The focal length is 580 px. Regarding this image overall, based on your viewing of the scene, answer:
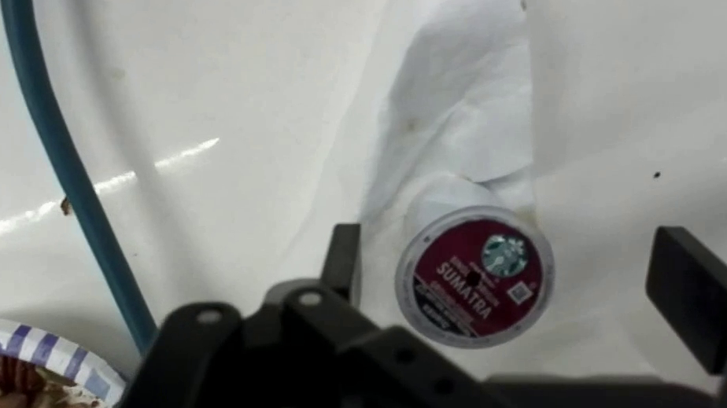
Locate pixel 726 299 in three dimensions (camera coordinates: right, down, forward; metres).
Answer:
(0.079, 0.021, 0.122)

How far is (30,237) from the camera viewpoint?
227mm

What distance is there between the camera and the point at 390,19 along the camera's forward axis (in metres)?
0.165

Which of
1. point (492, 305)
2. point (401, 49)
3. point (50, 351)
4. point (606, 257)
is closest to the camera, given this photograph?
point (401, 49)

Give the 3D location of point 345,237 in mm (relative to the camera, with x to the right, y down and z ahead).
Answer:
(-4, 9, 148)

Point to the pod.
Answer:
(473,278)

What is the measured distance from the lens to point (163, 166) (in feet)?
0.708

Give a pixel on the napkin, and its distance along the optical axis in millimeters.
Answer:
[463, 94], 183 millimeters

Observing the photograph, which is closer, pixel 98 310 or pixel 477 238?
pixel 477 238

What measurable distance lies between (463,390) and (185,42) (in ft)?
0.529

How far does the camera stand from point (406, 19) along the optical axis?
159mm

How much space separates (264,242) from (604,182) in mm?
131

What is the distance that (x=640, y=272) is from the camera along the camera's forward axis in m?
0.225

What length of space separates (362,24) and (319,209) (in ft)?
0.213

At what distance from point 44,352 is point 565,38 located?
206mm

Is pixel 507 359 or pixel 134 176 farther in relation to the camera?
pixel 507 359

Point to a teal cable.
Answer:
[57,118]

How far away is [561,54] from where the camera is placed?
7.78 inches

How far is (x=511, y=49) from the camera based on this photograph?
16.7 centimetres

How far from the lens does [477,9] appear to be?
156mm
